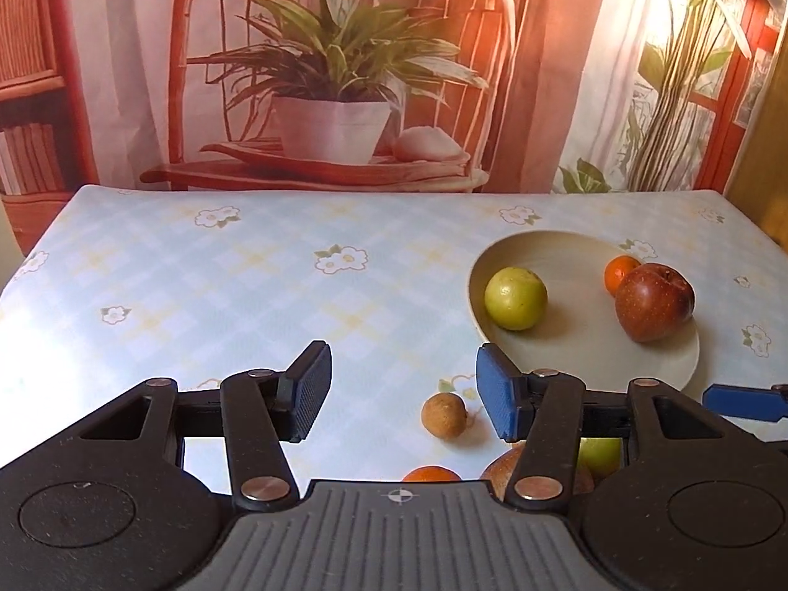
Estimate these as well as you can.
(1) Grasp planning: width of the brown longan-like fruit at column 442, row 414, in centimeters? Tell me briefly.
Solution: 2.6 centimeters
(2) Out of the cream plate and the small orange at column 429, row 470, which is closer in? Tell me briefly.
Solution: The small orange is closest.
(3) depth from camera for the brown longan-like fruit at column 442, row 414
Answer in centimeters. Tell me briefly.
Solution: About 25.0 centimeters.
